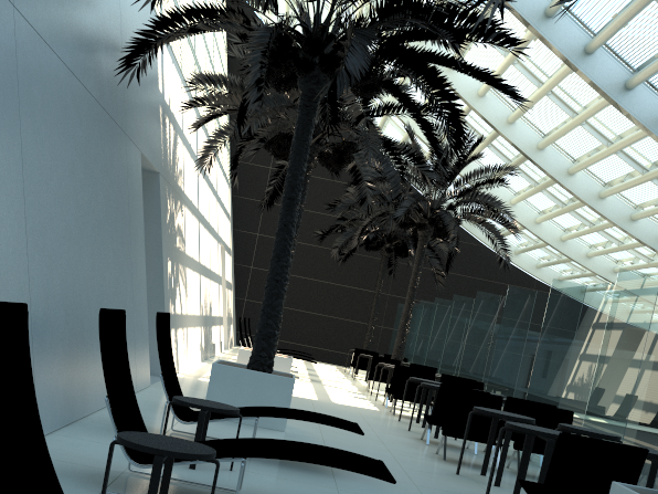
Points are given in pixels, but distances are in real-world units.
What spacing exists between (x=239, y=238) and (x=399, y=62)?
82.3 feet

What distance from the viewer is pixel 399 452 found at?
37.7 feet

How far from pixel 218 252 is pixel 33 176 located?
20.6 m

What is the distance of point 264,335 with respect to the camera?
1181 cm

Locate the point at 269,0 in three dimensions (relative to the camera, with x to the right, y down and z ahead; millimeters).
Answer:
(-736, -2950, 12567)

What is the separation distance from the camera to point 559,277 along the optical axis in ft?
119

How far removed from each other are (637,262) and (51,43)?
2328 centimetres

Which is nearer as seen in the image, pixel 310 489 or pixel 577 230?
pixel 310 489

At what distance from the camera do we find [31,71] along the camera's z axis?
8024 mm

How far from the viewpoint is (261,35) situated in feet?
36.0

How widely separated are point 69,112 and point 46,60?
0.82 metres

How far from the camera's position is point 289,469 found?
8.46m

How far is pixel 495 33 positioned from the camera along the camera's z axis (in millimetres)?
11916

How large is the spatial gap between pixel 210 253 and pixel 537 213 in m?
10.7

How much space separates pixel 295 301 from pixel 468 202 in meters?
11.9

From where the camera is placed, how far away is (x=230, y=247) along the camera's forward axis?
1362 inches

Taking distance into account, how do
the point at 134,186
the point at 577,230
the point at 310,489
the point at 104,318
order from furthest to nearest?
the point at 577,230
the point at 134,186
the point at 310,489
the point at 104,318

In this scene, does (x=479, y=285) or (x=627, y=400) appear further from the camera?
(x=479, y=285)

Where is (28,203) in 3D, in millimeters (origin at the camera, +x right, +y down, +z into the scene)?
(-2345, -331, 7620)

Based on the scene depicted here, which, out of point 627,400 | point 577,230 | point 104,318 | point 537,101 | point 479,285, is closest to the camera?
point 104,318

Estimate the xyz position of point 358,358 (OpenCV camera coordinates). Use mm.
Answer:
(844, 3159, 27478)

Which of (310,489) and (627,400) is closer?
(310,489)

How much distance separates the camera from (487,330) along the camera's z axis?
65.4 feet
